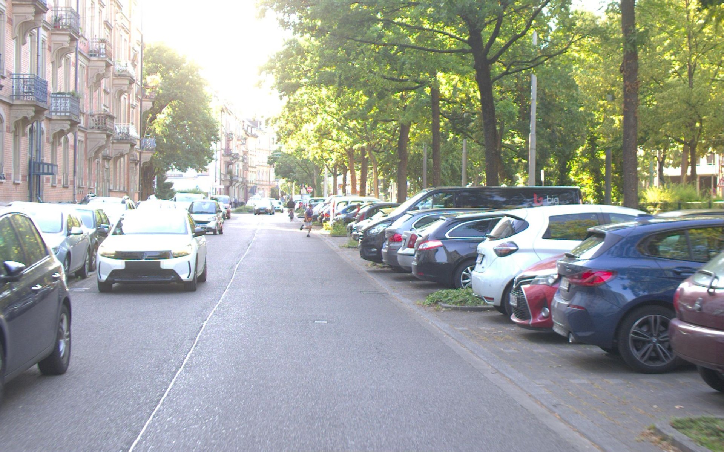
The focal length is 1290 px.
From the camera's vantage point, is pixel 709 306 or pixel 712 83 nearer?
pixel 709 306

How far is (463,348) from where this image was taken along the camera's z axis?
14.4 m

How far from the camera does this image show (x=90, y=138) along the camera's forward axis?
62.6 metres

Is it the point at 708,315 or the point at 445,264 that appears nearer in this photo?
the point at 708,315

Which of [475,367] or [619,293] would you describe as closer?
[619,293]

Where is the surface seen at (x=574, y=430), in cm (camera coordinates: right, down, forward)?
(153, 148, 923)

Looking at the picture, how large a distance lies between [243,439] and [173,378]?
117 inches

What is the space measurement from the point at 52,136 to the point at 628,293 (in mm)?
42583

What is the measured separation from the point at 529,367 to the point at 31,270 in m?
5.28

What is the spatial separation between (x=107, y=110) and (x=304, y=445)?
61858mm

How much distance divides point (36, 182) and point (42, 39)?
19.6 feet

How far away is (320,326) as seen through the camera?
16832 millimetres

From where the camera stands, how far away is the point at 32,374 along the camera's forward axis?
9.72 m

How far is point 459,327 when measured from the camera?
55.7 feet

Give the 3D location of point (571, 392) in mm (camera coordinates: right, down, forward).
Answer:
(1801, 1447, 10996)

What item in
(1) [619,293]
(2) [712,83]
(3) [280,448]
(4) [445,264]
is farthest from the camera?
(2) [712,83]

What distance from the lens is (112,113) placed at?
65.3 m

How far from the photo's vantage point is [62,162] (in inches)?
2150

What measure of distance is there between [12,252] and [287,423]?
97.7 inches

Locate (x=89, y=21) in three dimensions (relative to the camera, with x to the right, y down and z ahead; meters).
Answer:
(-11.77, -8.65, 56.27)

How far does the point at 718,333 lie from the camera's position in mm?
9718

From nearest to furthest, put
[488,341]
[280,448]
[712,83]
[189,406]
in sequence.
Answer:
[280,448] → [189,406] → [488,341] → [712,83]

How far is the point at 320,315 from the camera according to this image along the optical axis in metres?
18.3
